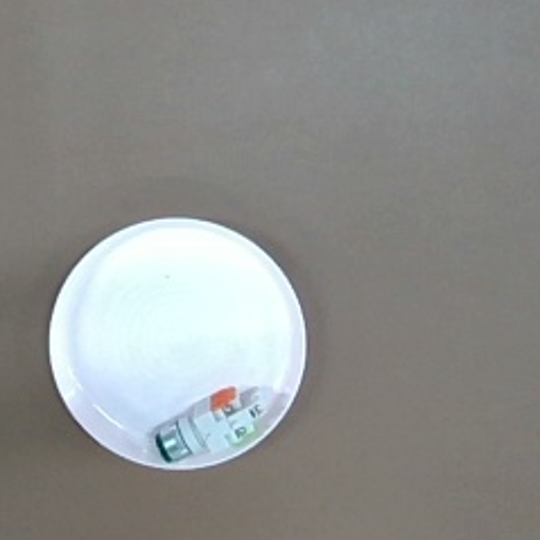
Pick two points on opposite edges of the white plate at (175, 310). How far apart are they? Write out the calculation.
True size ~ 18.4 cm
Edges: (50, 344), (306, 344)
Size in the image = 306 - 50 = 256 px
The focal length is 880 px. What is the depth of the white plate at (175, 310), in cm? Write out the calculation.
Distance = focal length * true size / size in the image = 880 * 18.4 / 256 = 63.2 cm
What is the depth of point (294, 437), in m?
0.65
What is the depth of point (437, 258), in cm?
62.6
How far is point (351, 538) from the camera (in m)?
0.66
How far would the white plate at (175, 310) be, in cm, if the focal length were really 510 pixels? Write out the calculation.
Distance = focal length * true size / size in the image = 510 * 18.4 / 256 = 36.7 cm
